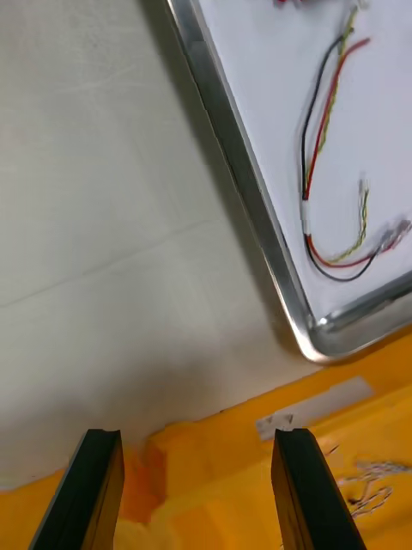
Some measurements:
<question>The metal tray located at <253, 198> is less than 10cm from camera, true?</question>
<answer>No.</answer>
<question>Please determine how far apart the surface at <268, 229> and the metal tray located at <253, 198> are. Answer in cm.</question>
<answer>Around 2.3cm.</answer>
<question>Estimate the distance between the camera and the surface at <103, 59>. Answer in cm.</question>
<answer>Maybe 17.6cm.</answer>
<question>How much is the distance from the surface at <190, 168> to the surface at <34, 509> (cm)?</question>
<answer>My estimate is 26.9cm.</answer>
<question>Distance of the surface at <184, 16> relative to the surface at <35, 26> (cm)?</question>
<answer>~7.4cm</answer>
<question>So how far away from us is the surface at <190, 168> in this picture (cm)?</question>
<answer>Somewhere near 20.5cm.</answer>
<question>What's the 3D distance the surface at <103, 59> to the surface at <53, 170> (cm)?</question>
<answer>Roughly 6.4cm.</answer>
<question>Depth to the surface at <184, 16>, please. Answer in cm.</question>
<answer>Its depth is about 17.0cm.</answer>
